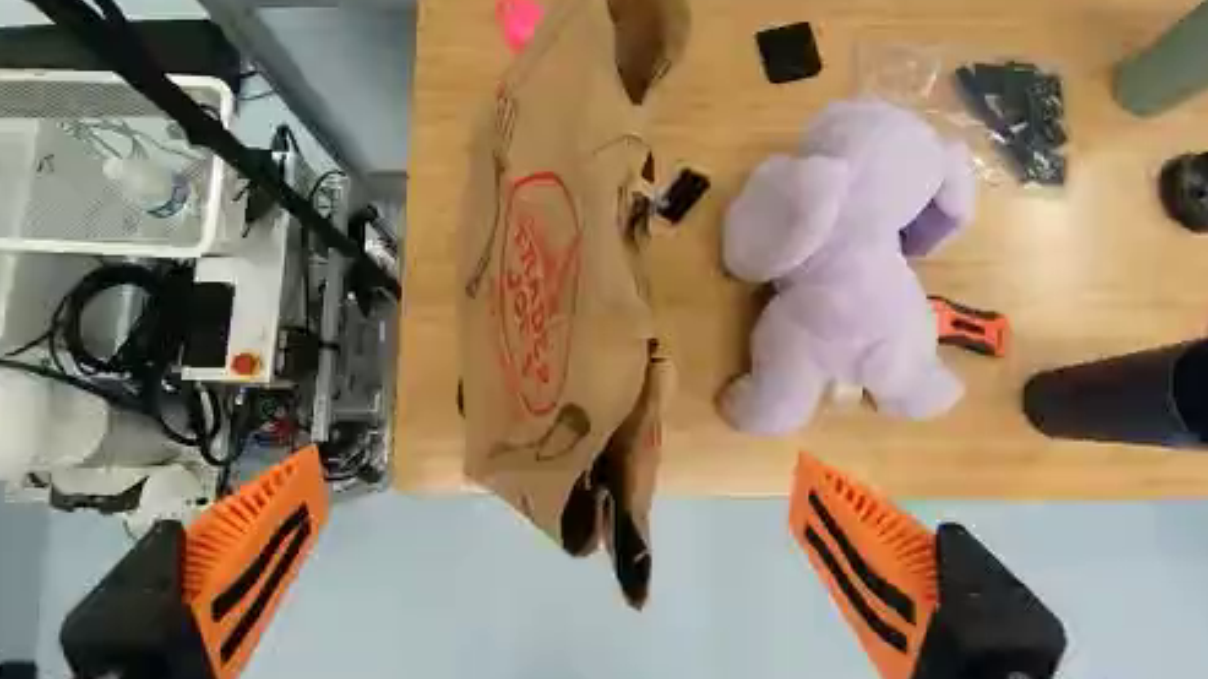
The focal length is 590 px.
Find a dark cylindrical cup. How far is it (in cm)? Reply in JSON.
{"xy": [1138, 400], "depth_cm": 46.4}
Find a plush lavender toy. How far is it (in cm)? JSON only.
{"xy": [856, 256], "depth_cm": 49.9}
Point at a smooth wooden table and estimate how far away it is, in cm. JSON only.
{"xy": [1089, 256], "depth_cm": 62.1}
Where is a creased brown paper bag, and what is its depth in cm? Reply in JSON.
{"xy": [550, 221], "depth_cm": 43.5}
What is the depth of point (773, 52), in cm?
66.0
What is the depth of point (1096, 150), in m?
0.638
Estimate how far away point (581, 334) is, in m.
0.354
